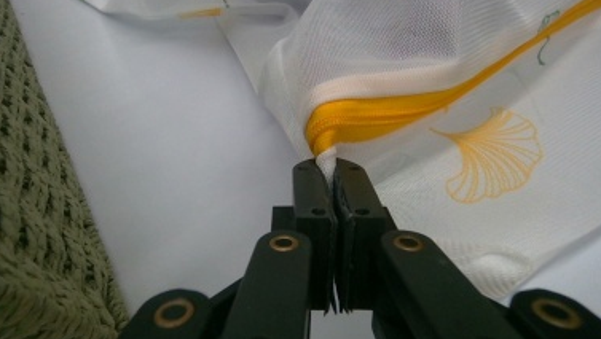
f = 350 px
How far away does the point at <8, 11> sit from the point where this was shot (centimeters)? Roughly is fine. The point at <8, 11> sits 26 centimeters from the camera.
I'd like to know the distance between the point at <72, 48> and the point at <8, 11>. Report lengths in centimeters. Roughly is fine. The estimated distance from the point at <8, 11> to the point at <72, 48> is 7 centimeters.
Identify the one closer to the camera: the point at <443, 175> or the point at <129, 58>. Between the point at <129, 58> and the point at <443, 175>, the nearer to the camera turns out to be the point at <443, 175>.
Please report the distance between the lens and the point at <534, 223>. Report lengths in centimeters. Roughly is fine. The point at <534, 223> appears at a camera distance of 14 centimeters.
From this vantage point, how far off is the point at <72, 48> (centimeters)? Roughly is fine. The distance from the camera to the point at <72, 48> is 24 centimeters.
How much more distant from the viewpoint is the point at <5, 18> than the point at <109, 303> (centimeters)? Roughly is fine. The additional distance from the camera to the point at <5, 18>, beyond the point at <109, 303>, is 12 centimeters.
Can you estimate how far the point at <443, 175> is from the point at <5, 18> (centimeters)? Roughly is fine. The point at <443, 175> lies at a distance from the point at <5, 18> of about 31 centimeters.
